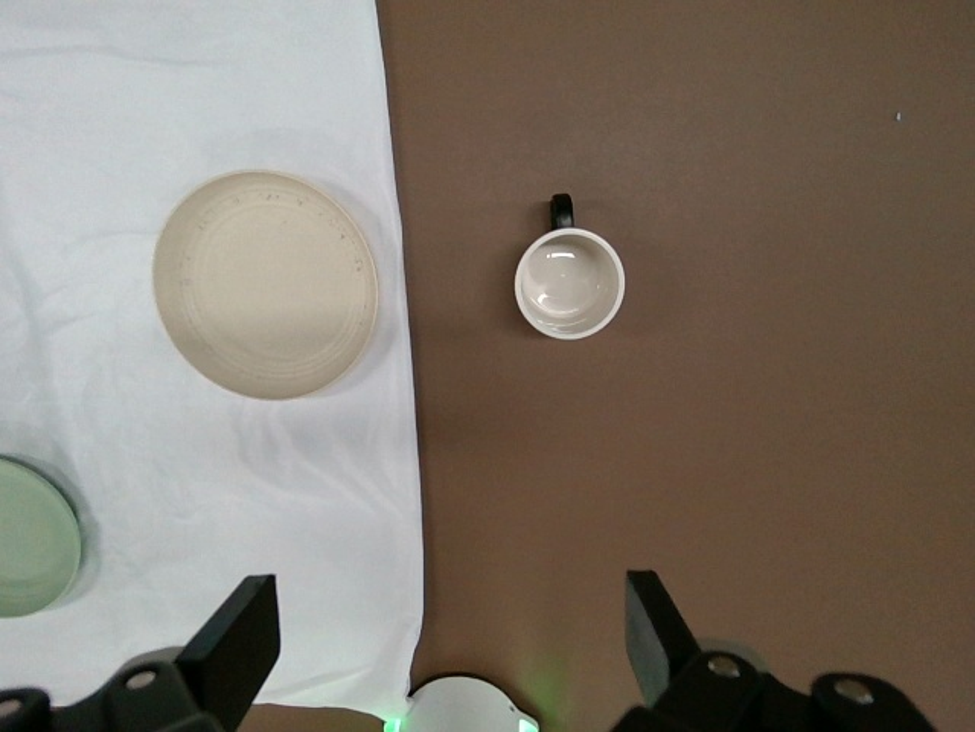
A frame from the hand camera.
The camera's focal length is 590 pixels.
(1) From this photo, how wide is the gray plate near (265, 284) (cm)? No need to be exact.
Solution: That'd be about 23 cm.
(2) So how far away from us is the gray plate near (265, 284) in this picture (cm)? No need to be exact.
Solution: I'd estimate 60 cm.
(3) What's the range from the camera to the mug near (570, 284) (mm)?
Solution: Somewhere near 593 mm.
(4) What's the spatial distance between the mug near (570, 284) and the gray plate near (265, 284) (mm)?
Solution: About 309 mm, straight-line.
